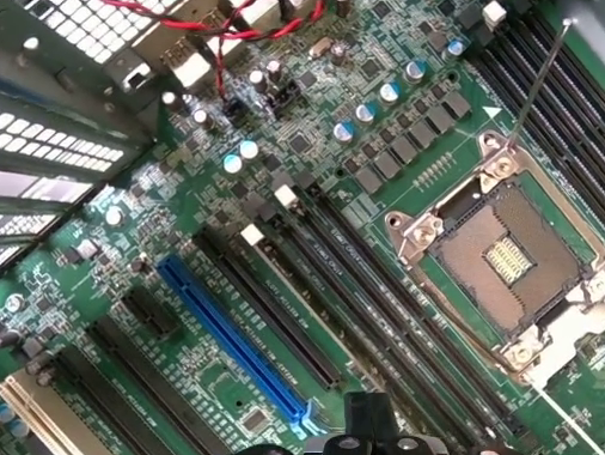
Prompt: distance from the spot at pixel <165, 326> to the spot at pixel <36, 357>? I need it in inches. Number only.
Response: 2.3

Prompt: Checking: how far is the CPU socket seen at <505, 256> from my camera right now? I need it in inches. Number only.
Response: 8.2

